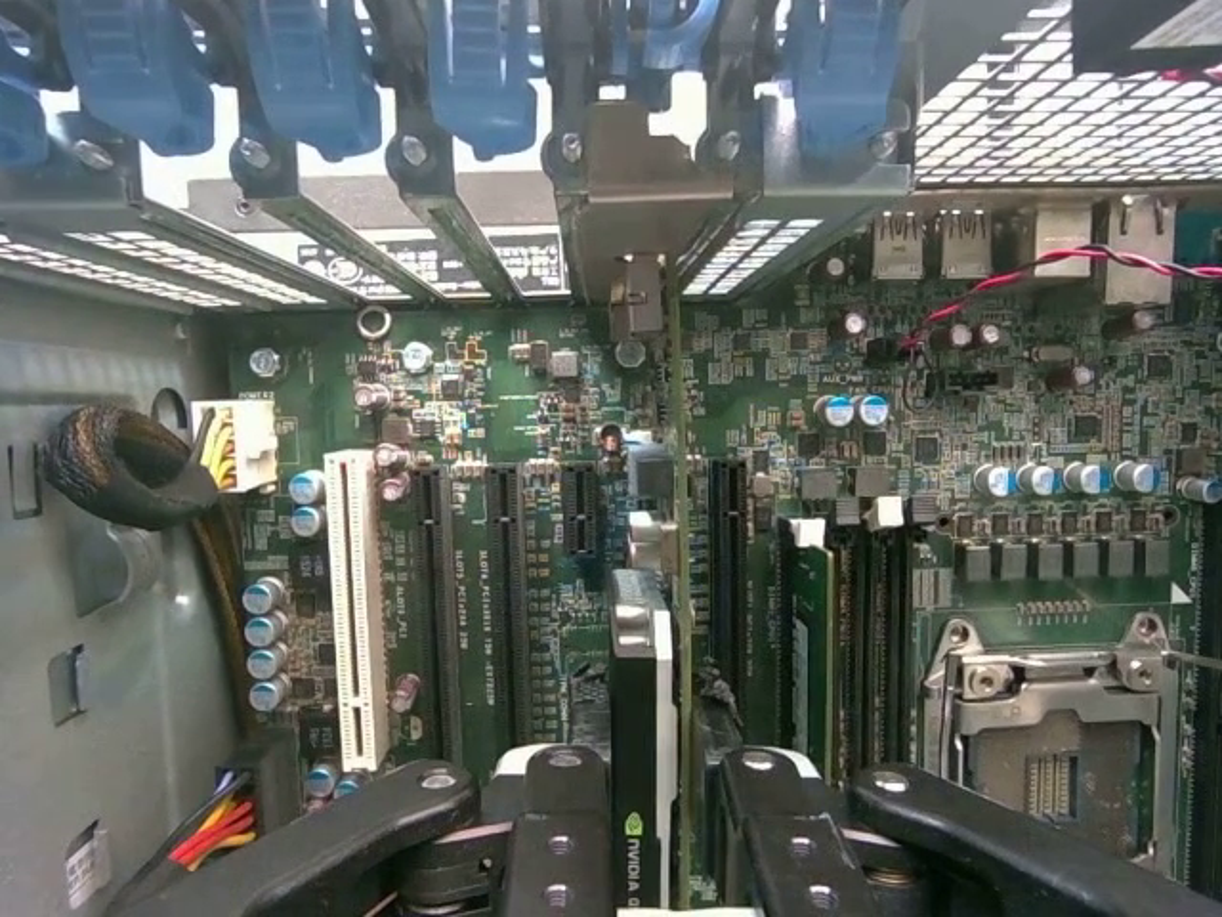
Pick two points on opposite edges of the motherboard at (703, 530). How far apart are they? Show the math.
True span ≈ 27.2 cm
Opposite edges: (252, 492), (1201, 572)
Span in the image = √((1201 − 252)² + (572 − 492)²) = 952 px
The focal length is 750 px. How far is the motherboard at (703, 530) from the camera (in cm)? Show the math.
Depth = focal length × true span / span in the image = 750 × 27.2 / 952 = 21.4 cm
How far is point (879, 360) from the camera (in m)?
0.207
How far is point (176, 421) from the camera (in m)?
0.193
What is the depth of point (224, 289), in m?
0.166
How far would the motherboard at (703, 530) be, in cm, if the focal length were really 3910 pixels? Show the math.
Depth = focal length × true span / span in the image = 3910 × 27.2 / 952 = 111.7 cm
